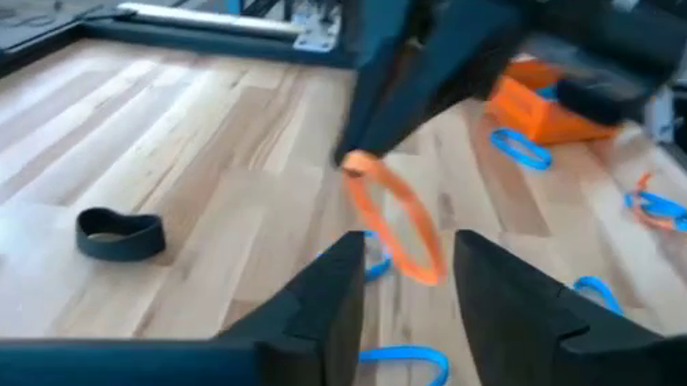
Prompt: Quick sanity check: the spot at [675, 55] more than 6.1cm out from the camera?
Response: Yes

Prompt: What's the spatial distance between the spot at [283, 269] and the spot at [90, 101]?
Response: Approximately 30.7cm

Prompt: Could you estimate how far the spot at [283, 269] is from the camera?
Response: Approximately 28.9cm

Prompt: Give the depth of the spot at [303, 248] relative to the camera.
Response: Approximately 30.5cm

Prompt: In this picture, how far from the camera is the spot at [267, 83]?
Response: Approximately 52.5cm

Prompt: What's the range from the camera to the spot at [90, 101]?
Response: Approximately 45.7cm

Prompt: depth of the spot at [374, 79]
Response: Approximately 15.6cm

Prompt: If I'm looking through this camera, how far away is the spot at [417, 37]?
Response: Approximately 17.7cm

